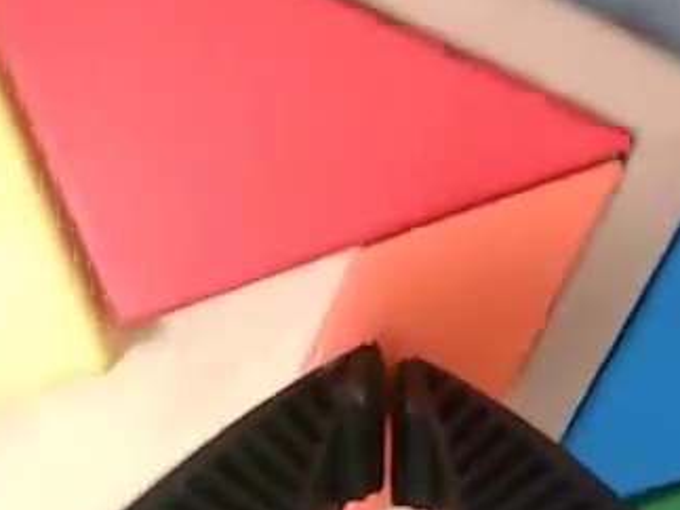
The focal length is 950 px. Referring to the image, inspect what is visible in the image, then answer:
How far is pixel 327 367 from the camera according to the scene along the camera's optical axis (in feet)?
0.383

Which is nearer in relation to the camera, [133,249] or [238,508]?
[238,508]

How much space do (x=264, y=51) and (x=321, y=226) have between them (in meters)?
0.022

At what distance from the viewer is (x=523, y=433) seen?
10.6 centimetres

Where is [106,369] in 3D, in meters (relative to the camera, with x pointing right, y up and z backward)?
(-0.030, -0.015, -0.128)

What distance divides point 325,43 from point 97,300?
4.4cm

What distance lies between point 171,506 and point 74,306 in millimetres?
36

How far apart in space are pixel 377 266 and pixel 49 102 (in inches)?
1.72

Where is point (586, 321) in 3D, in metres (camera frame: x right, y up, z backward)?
(0.031, -0.008, -0.117)

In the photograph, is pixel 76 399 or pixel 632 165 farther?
pixel 76 399

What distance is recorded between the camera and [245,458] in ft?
0.345

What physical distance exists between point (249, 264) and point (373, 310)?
0.65 inches

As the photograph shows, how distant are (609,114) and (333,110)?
0.033 m

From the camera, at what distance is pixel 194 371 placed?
0.428 ft

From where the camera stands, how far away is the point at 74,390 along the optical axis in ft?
0.438

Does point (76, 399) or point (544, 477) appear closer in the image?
point (544, 477)

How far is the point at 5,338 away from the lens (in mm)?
127

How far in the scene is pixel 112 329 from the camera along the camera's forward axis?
0.128 metres

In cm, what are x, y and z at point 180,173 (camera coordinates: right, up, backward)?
(-1.9, 1.0, -11.9)

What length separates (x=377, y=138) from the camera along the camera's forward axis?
0.376 feet

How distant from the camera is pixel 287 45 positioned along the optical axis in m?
0.113
